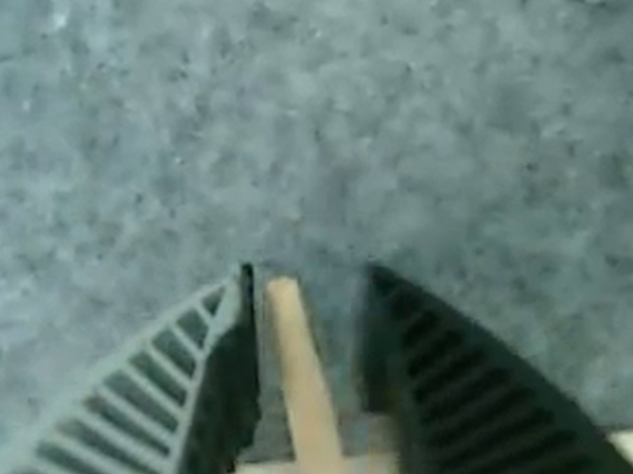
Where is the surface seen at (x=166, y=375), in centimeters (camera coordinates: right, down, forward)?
(-1.6, 1.5, 11.1)

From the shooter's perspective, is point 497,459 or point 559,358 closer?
point 497,459

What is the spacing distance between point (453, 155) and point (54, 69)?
2.15 inches

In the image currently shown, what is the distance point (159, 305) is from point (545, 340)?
55 millimetres

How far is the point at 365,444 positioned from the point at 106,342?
40 millimetres

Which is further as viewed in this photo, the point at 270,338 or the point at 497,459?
the point at 270,338

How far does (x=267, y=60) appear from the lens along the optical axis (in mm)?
132

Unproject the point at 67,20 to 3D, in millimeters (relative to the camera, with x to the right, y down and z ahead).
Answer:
(-32, -28, 129)

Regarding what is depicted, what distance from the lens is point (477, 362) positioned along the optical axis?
11.3cm

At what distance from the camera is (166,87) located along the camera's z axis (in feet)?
0.434

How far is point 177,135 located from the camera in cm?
13.4

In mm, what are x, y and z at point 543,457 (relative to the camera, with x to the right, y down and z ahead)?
(22, 22, 98)

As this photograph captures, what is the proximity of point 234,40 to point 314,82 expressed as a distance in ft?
0.039

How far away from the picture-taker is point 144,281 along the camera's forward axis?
0.138 m

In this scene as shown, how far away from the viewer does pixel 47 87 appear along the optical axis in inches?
5.17

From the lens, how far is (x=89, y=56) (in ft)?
0.429

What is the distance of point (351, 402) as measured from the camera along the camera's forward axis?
0.145 meters

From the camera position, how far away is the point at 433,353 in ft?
0.383

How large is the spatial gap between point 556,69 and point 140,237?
2.43 inches

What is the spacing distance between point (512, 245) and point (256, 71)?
0.043m

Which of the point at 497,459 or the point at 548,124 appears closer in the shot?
the point at 497,459
